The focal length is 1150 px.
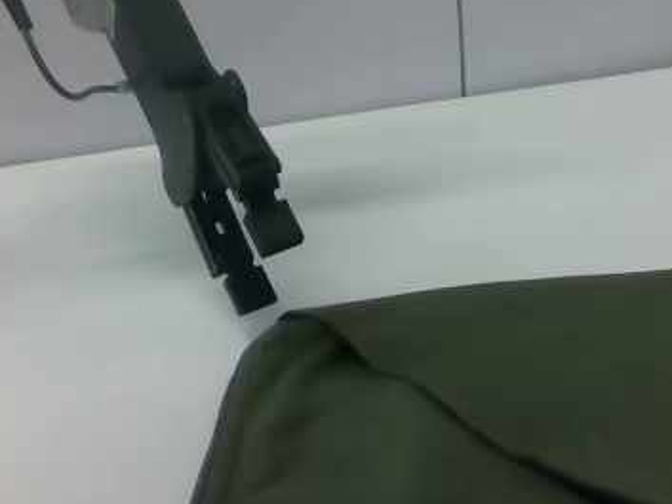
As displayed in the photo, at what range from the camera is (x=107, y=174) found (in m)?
0.754

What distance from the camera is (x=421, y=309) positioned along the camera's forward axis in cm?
49.0

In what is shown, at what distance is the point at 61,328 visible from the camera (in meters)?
0.548

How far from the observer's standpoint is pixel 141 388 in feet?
1.600

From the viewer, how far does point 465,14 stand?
32.58 inches

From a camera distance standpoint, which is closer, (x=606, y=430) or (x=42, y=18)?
(x=606, y=430)

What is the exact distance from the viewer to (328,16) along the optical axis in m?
0.806

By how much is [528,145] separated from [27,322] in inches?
13.22

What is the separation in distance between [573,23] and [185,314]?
436 millimetres

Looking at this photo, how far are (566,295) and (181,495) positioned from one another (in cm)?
18.9

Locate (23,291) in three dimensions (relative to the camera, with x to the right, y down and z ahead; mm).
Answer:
(-159, 20, 589)

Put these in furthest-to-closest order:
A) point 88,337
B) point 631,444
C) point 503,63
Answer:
point 503,63, point 88,337, point 631,444

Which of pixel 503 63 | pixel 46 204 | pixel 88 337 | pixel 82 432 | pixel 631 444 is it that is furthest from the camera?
pixel 503 63

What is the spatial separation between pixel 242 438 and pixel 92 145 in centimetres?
42.3

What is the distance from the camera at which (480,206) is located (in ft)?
2.105

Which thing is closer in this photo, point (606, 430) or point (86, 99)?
point (606, 430)

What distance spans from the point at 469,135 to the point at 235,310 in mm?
285

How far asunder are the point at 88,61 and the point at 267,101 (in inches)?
5.00

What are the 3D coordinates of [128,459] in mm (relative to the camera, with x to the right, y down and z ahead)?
(-78, 78, 438)

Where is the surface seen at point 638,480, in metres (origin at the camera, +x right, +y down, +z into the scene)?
(0.098, 0.074, 0.380)

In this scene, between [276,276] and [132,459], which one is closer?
[132,459]

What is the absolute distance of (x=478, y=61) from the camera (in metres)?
0.843

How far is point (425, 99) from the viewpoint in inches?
33.15
